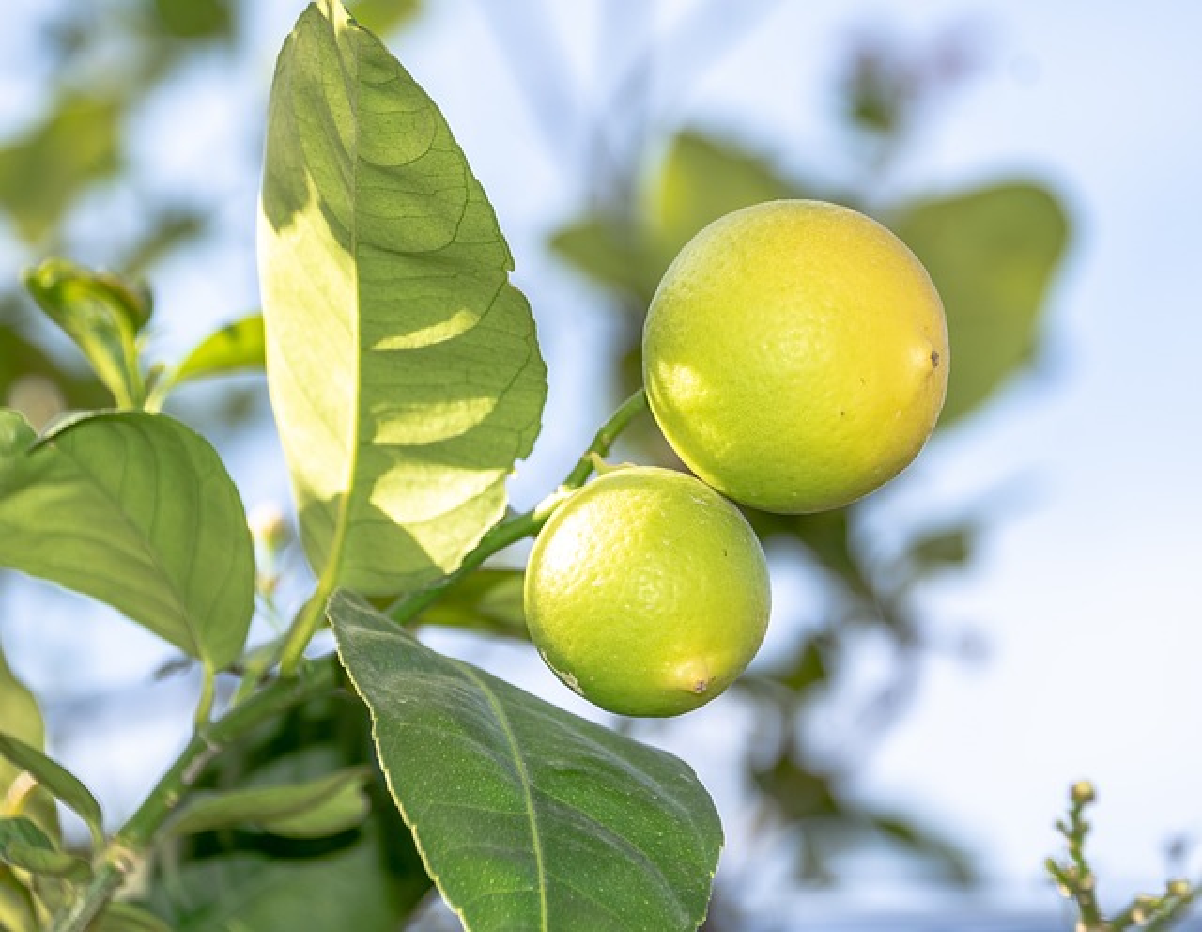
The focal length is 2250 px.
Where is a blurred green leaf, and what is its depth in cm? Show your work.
Pixel: (669, 215)
Edges: (581, 271), (761, 158)
Size in the image = sqrt((761 - 581)^2 + (271 - 158)^2) = 213 px
True size: about 5.5 cm
Distance = focal length * true size / size in the image = 2250 * 5.5 / 213 = 58.1 cm
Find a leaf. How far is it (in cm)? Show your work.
Pixel: (988, 279)
Edges: (979, 404), (994, 186)
Size in the image = sqrt((994 - 979)^2 + (404 - 186)^2) = 219 px
True size: about 5.6 cm
Distance = focal length * true size / size in the image = 2250 * 5.6 / 219 = 57.5 cm
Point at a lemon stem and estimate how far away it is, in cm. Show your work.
Pixel: (524, 517)
Edges: (399, 622), (645, 406)
Size in the image = sqrt((645 - 399)^2 + (622 - 406)^2) = 327 px
True size: about 5.2 cm
Distance = focal length * true size / size in the image = 2250 * 5.2 / 327 = 35.8 cm
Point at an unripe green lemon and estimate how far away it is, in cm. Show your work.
Pixel: (797, 356)
Edges: (785, 201), (808, 510)
Size in the image = sqrt((808 - 785)^2 + (510 - 201)^2) = 310 px
True size: about 4.6 cm
Distance = focal length * true size / size in the image = 2250 * 4.6 / 310 = 33.4 cm
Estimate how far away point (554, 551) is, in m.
0.335
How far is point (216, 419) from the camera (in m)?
0.641
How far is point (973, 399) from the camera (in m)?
0.575
